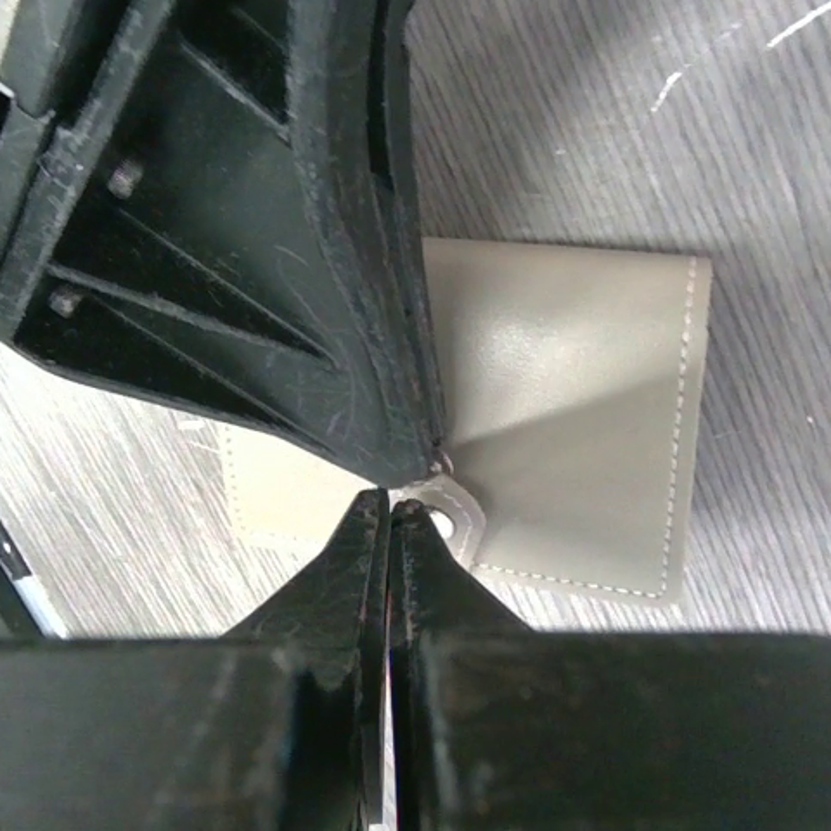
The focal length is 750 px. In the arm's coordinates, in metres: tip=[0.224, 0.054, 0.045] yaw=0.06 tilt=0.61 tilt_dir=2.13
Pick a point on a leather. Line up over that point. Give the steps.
Leather: at (568, 324)
Spot straight below the gripper: (442, 446)
Offset right in the image ≈ 0.031 m
Offset up in the image ≈ 0.037 m
Image right, in the arm's axes = (cos(yaw), sin(yaw)) = (cos(0.06), sin(0.06)) = (0.998, 0.060)
Image up, in the arm's axes = (-sin(yaw), cos(yaw)) = (-0.060, 0.998)
Move = offset right · image right + offset up · image up = 0.031 · (0.998, 0.060) + 0.037 · (-0.060, 0.998) = (0.029, 0.039) m
New position = tip + move = (0.224, 0.054) + (0.029, 0.039) = (0.253, 0.093) m
Distance to move = √(0.029² + 0.039²) = 0.049 m
Already lined up (within 0.02 m)? 0.049 ≥ 0.02, so no
